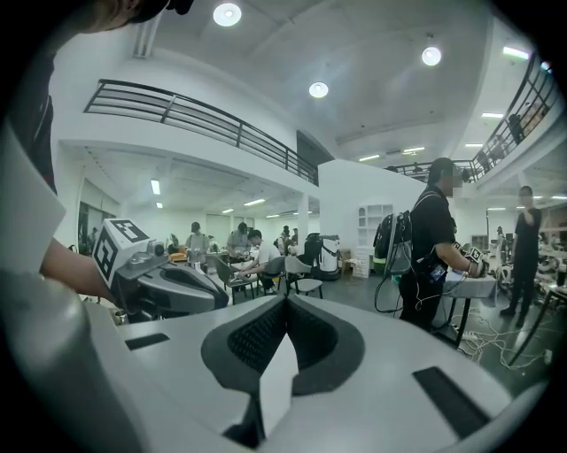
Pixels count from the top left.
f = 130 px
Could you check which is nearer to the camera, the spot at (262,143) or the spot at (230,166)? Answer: the spot at (230,166)
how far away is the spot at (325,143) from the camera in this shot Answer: ~5.90 m
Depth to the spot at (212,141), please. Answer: ~2.24 m
